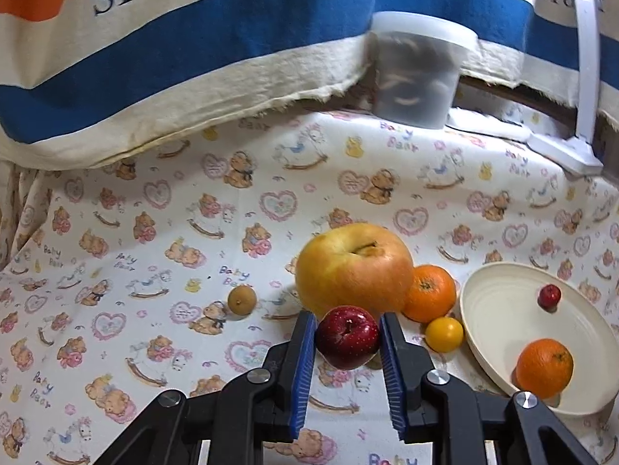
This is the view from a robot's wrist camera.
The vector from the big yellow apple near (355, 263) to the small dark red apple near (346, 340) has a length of 3.4in.
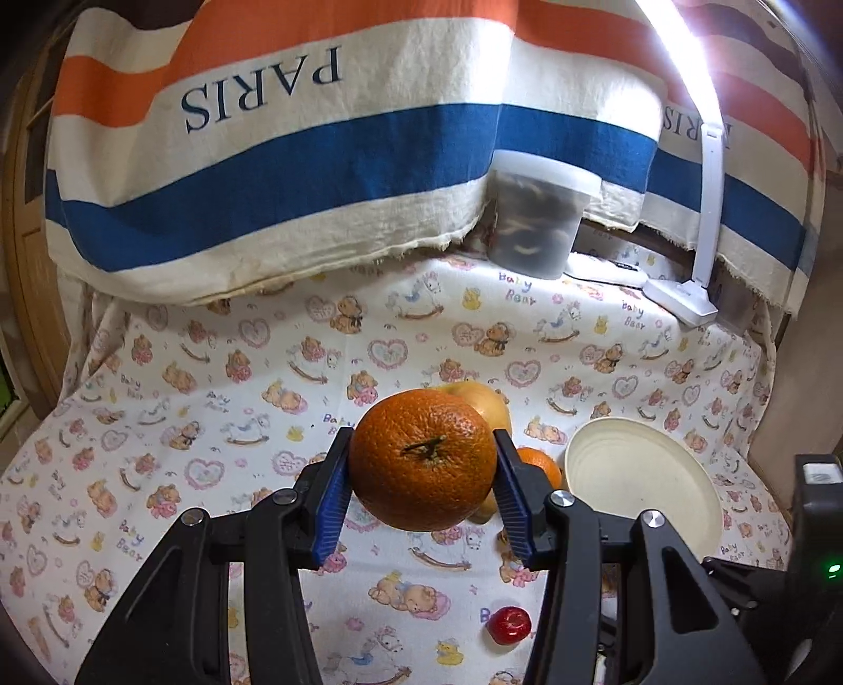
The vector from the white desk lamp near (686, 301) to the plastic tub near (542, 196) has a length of 8.3in.
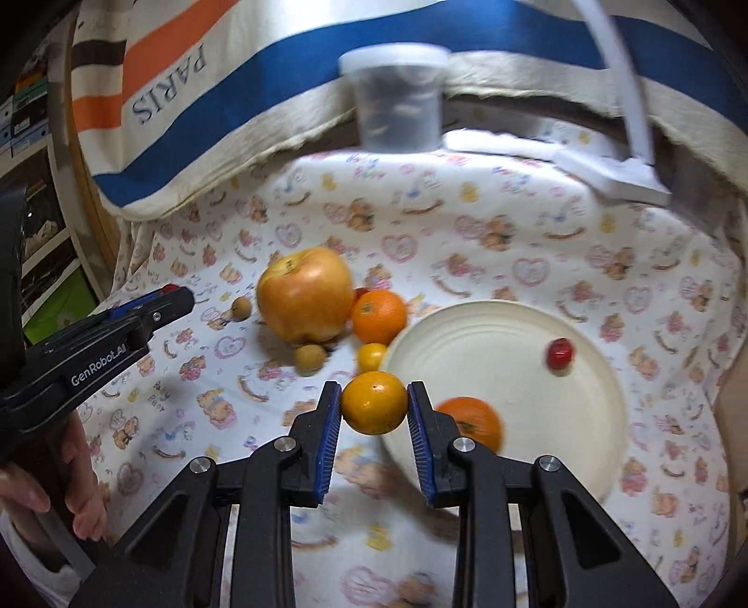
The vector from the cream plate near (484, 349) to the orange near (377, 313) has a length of 3.8in.
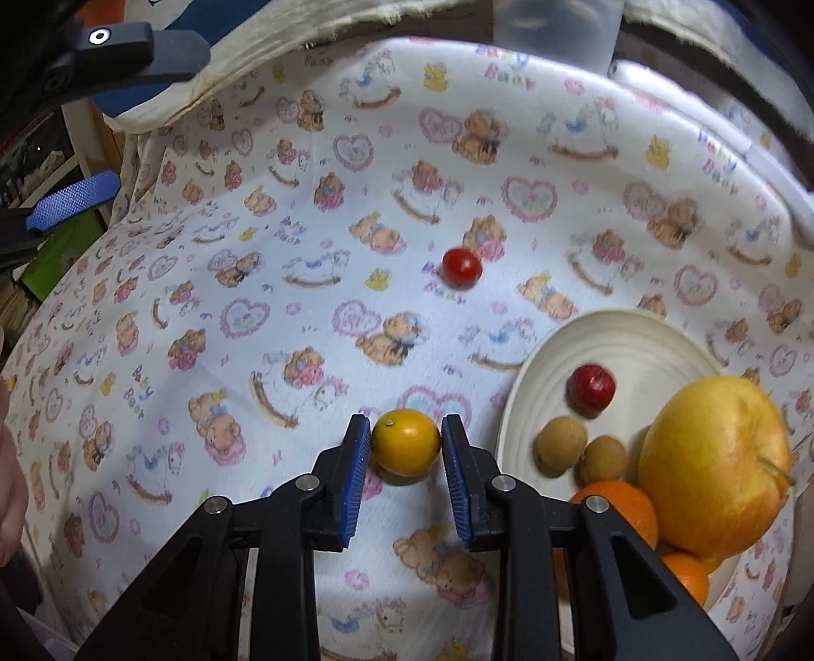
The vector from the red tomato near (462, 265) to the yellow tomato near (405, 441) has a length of 4.7in.
